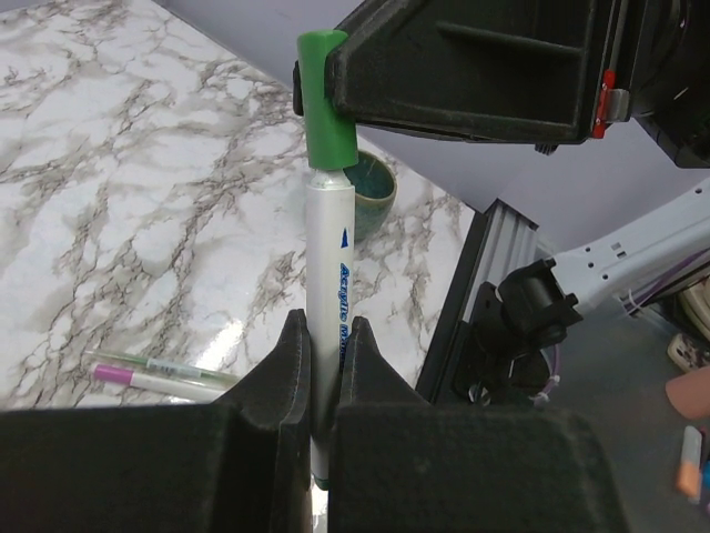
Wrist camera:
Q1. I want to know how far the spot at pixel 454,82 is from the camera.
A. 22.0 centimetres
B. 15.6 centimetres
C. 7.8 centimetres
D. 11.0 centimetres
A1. D

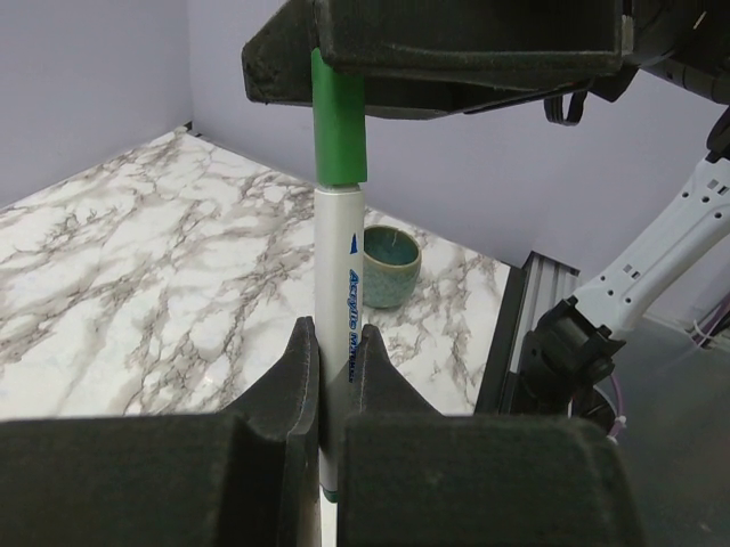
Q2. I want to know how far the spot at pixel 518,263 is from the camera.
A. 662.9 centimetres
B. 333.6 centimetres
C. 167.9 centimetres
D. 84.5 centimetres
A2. D

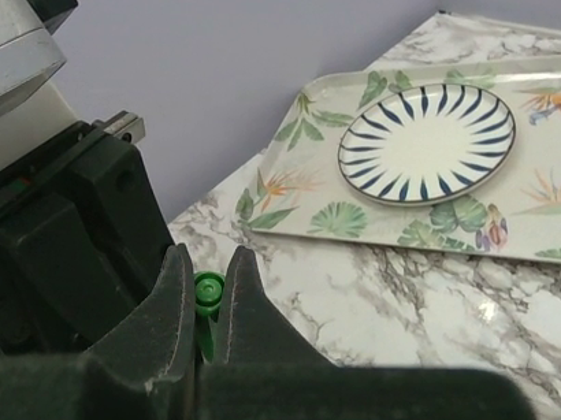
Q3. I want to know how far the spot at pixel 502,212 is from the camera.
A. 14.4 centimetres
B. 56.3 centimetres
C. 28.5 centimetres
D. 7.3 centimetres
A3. B

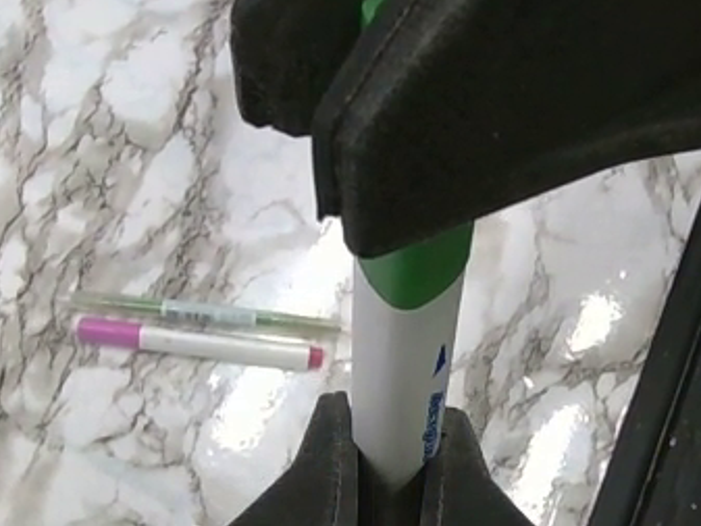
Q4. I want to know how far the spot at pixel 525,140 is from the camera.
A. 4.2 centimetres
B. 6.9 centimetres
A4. B

